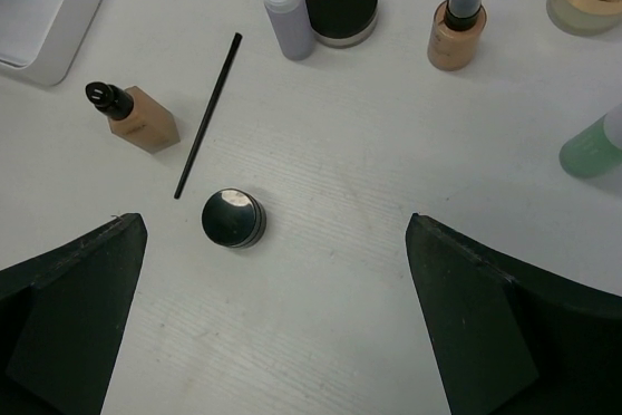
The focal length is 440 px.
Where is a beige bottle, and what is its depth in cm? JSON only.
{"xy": [138, 119], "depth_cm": 34.4}
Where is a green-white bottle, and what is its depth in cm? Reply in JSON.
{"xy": [594, 152], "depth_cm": 27.6}
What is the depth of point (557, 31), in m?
0.346
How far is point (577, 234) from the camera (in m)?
0.309
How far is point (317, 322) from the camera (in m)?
0.335
